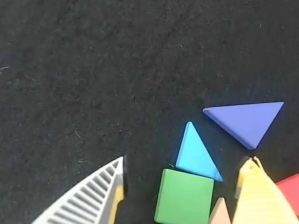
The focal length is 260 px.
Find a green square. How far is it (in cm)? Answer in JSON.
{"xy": [184, 198], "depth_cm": 17.3}
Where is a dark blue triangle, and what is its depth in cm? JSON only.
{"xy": [245, 122], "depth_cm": 19.5}
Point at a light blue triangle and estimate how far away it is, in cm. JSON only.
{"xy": [195, 153], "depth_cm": 18.2}
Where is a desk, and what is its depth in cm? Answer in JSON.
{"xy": [50, 77], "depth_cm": 18.2}
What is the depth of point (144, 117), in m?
0.189
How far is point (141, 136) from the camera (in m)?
0.186
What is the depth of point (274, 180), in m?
0.198
